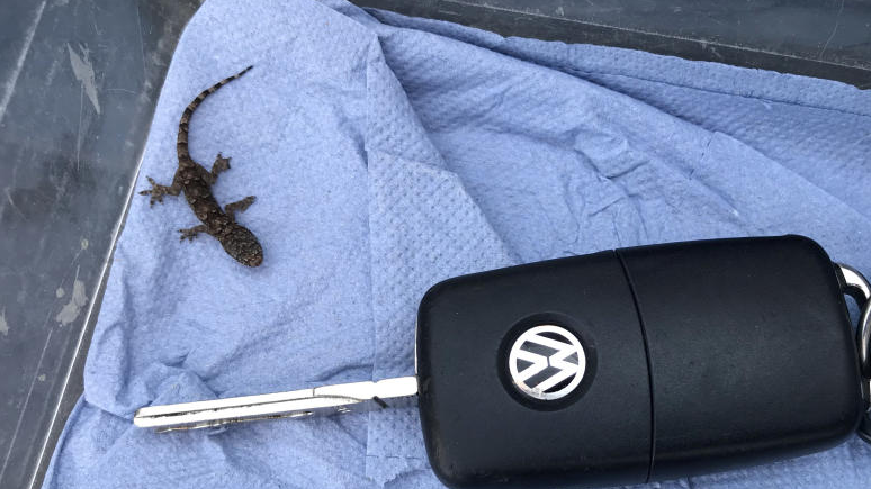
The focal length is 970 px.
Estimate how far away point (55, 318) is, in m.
0.184
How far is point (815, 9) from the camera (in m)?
0.181
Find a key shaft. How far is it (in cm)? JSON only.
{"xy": [272, 404], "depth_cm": 14.7}
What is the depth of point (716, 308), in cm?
13.4
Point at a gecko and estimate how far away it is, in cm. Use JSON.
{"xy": [203, 193], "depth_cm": 16.9}
